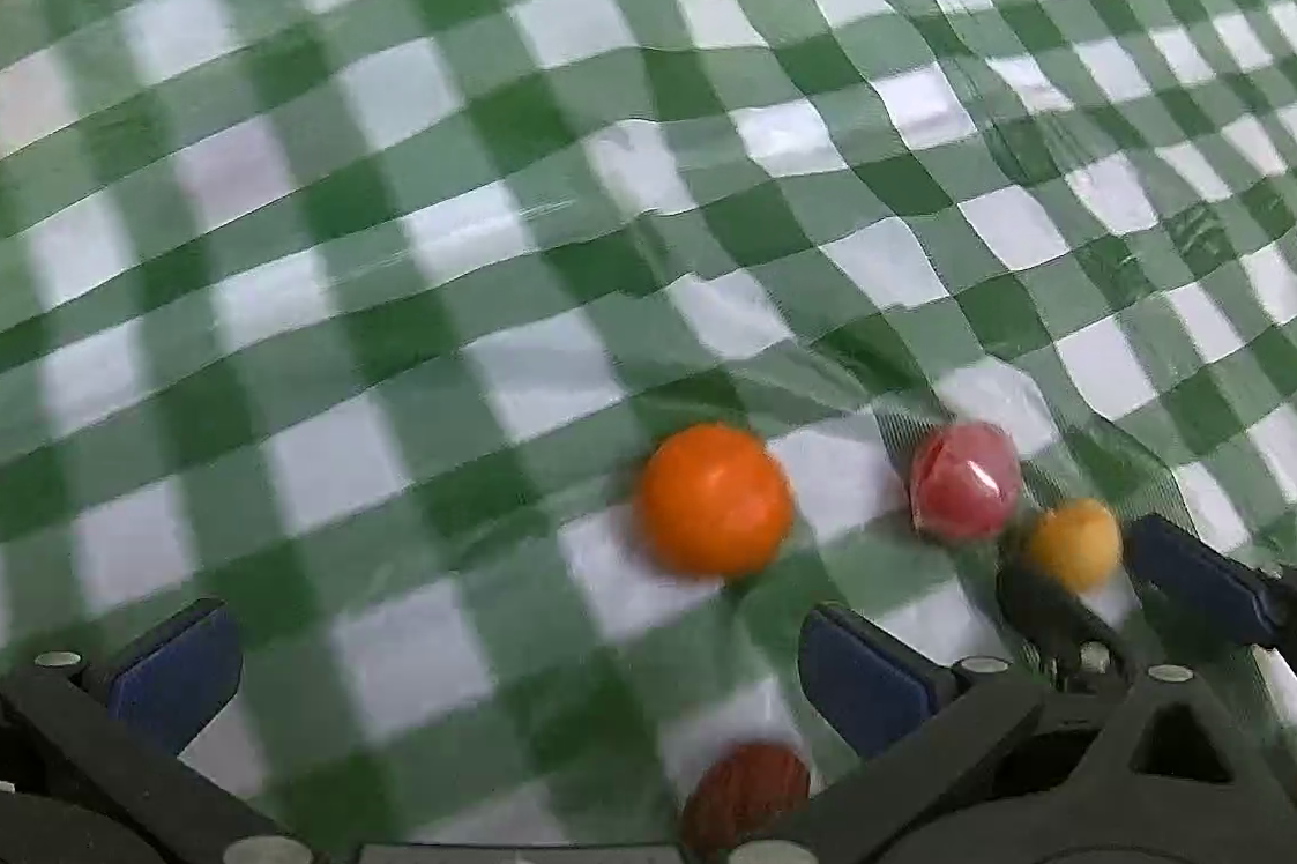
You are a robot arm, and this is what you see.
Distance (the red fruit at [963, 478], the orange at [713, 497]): 68 millimetres
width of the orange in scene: 38 millimetres
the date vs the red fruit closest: The date
